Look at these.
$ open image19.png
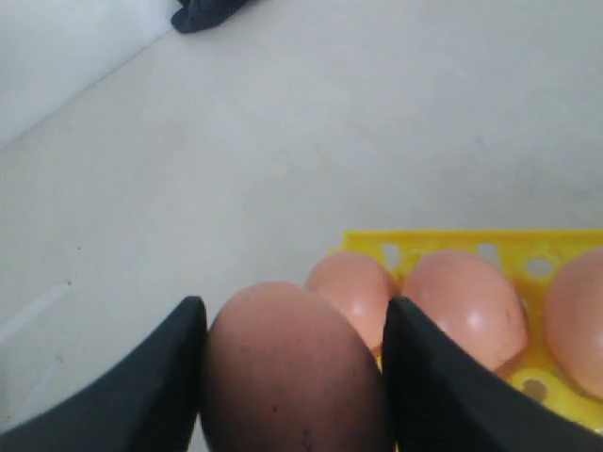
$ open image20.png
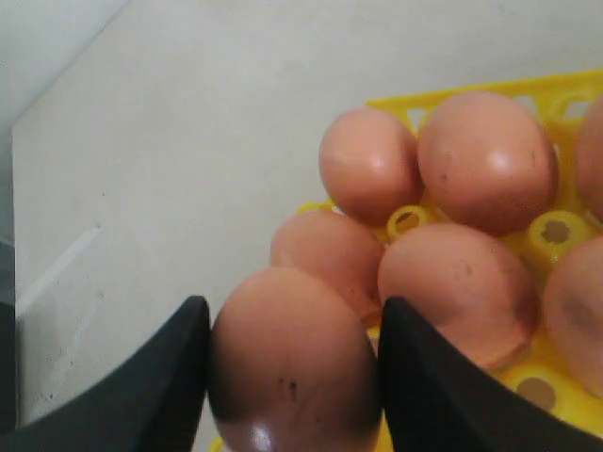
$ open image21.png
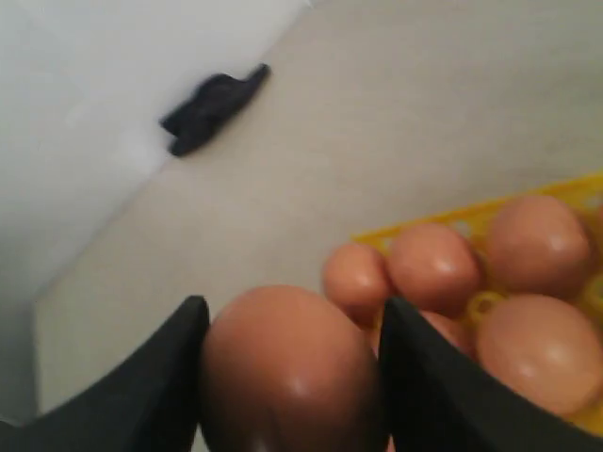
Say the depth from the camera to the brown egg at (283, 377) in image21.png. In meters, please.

0.087

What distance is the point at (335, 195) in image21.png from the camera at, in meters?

0.431

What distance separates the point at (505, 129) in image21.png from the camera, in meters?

0.348

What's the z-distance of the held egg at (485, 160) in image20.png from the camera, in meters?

0.146

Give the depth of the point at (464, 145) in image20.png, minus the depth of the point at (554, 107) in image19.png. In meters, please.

-0.145

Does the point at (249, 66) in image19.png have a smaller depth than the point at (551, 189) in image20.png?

Nope.

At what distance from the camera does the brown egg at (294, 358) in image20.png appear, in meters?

0.097

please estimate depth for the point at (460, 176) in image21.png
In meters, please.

0.346

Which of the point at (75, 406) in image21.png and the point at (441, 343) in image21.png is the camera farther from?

point at (441, 343) in image21.png

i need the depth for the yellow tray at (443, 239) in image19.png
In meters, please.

0.235

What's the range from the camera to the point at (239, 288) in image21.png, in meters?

0.430

